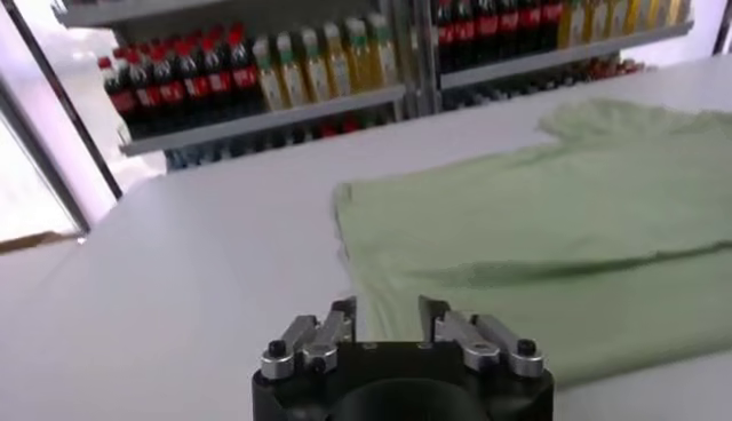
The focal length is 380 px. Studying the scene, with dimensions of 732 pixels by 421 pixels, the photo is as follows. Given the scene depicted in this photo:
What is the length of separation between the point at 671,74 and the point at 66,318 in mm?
999

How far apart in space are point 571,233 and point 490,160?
18.2cm

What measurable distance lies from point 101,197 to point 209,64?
4.076 ft

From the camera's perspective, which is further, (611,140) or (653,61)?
(653,61)

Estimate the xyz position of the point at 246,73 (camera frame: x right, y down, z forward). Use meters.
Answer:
(-0.354, -0.422, 1.114)

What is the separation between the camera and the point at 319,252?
1.373 feet

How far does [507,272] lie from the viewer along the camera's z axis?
33.6cm

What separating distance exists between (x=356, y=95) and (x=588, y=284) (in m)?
0.989

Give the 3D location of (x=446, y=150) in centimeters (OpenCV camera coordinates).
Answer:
(12.4, -10.1, 57.9)

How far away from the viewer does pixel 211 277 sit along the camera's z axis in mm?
413

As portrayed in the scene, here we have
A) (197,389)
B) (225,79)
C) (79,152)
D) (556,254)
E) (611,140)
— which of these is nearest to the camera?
(197,389)

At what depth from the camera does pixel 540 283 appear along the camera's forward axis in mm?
328

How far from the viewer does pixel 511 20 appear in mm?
1159

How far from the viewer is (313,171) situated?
592 millimetres

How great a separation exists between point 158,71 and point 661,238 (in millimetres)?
1212

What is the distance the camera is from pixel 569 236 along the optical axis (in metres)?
0.367

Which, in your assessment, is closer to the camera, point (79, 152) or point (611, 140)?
point (611, 140)

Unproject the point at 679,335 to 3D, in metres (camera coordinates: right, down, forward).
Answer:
(0.222, 0.084, 0.264)

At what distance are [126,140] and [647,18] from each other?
1711 mm

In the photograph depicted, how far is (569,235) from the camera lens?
36.9cm

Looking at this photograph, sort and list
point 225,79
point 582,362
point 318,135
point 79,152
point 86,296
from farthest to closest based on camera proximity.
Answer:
point 79,152
point 318,135
point 225,79
point 86,296
point 582,362

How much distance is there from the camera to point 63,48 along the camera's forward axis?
150.9 centimetres

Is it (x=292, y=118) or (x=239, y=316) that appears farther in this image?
(x=292, y=118)
